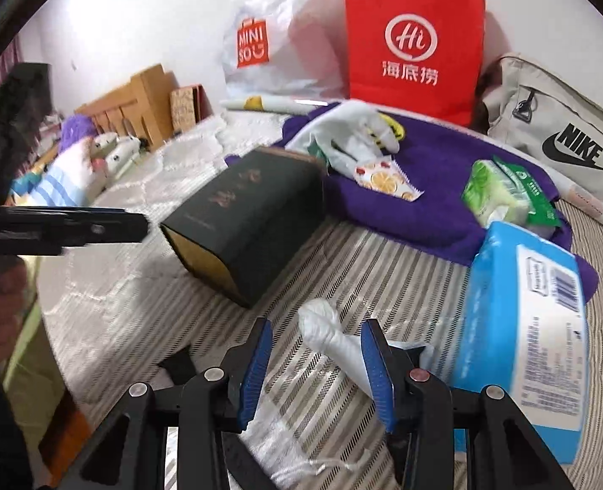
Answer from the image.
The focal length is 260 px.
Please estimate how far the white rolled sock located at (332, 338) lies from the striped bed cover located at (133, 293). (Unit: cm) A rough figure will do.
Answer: 19 centimeters.
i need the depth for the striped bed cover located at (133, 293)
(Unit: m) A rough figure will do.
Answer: 0.21 meters.
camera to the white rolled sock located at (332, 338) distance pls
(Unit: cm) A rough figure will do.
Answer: 15 centimeters.
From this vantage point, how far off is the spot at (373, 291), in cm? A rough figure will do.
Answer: 19 centimeters.
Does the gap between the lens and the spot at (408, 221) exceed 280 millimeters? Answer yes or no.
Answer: No.
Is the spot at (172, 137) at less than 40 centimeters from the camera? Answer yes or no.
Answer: No.
